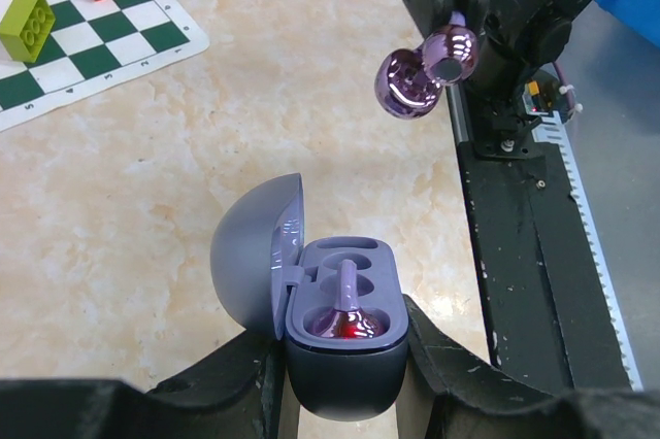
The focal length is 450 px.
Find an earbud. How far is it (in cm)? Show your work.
Pixel: (422, 69)
Edges: (380, 101), (476, 41)
Span in pixels = √((476 − 380)² + (101 − 41)²) = 113 px
Physical span ≈ 2.7 cm
Distance = focal length × physical span ÷ span in pixels = 450 × 2.7 ÷ 113 = 10.8 cm
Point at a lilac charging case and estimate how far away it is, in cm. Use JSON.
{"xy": [273, 275], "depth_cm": 9.3}
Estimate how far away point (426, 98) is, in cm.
11.2
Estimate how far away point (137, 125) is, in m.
0.413
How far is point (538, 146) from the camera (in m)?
0.473
